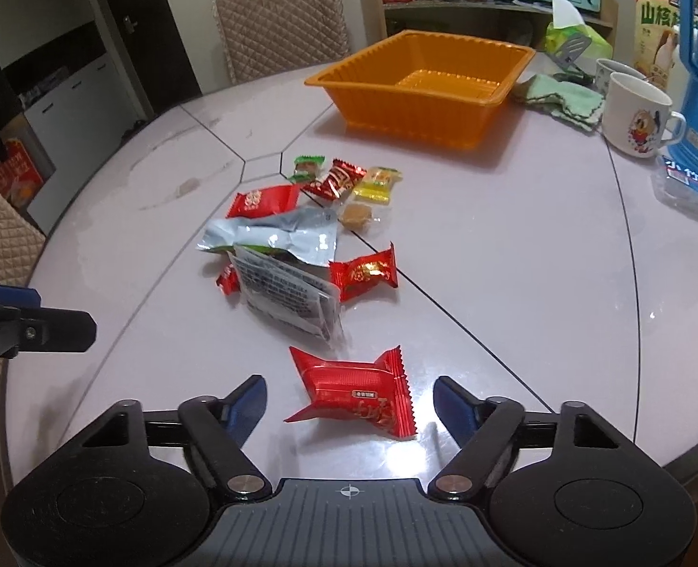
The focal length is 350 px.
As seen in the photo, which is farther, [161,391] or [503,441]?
[161,391]

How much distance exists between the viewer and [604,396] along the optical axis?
0.546ft

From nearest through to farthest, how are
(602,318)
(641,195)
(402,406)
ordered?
(402,406), (602,318), (641,195)

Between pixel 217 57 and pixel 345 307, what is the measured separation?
4.789 ft

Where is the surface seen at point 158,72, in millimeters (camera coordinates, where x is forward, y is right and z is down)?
(2341, -1645, -1844)

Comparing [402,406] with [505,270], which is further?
[505,270]

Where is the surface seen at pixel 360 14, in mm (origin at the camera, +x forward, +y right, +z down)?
(1117, 44, -1076)

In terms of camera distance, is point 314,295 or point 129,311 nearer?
point 314,295

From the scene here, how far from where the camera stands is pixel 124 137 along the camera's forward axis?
2335 mm

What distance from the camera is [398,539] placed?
43 mm

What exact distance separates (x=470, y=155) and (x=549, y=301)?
0.592 ft

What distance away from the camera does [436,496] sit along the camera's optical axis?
5.4cm

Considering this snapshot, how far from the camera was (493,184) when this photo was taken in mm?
293

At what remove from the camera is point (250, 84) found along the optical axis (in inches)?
22.77

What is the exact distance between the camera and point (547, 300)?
21.5 cm

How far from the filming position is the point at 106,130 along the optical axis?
211.7cm

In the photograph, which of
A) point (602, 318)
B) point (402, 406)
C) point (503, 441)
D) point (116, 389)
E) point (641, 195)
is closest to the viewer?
point (503, 441)

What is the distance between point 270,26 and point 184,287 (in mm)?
1113

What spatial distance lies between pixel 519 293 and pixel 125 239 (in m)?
0.39

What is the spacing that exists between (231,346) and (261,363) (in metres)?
0.03

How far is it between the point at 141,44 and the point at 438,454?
3.41 metres

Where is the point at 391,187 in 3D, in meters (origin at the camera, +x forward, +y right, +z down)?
(0.307, 0.038, -0.085)

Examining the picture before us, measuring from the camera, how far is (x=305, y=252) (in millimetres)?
258
